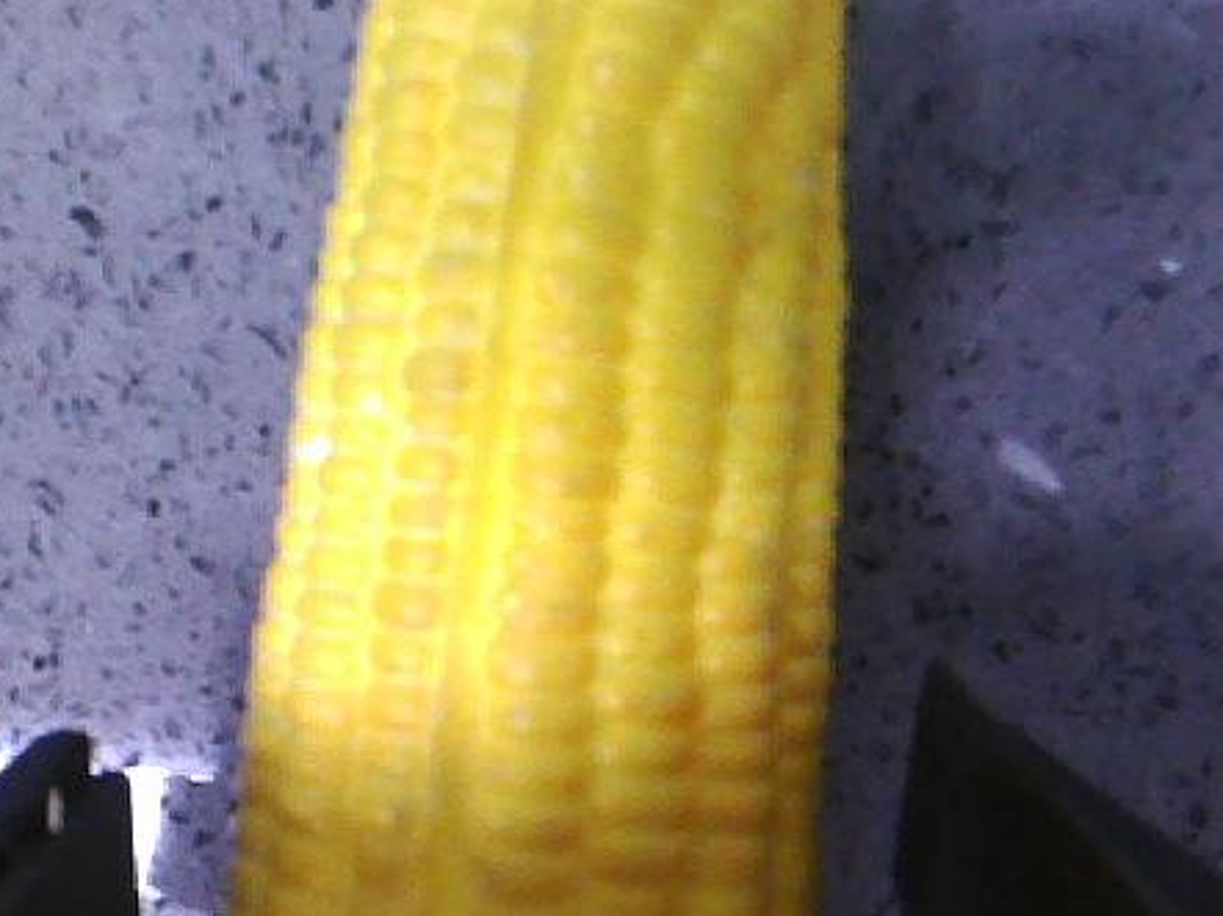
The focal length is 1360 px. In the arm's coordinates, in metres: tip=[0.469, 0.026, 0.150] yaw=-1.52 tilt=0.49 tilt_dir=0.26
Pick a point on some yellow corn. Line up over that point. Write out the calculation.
Yellow corn: pixel (543, 660)
Where the gripper would land: (519, 820)
Gap right in the image ≈ 0.004 m
Gap up in the image ≈ 0.014 m
Image right, in the arm's axes = (cos(yaw), sin(yaw)) = (cos(-1.52), sin(-1.52)) = (0.051, -0.999)
Image up, in the arm's axes = (-sin(yaw), cos(yaw)) = (0.999, 0.051)
Move = gap right × image right + gap up × image up = 0.004 × (0.051, -0.999) + 0.014 × (0.999, 0.051) = (0.014, -0.003) m
Target = tip + move = (0.469, 0.026) + (0.014, -0.003) = (0.483, 0.023) m
Distance to move = √(0.014² + (-0.003)²) = 0.014 m
Lined up already (within 0.02 m)? 0.014 < 0.02, so yes
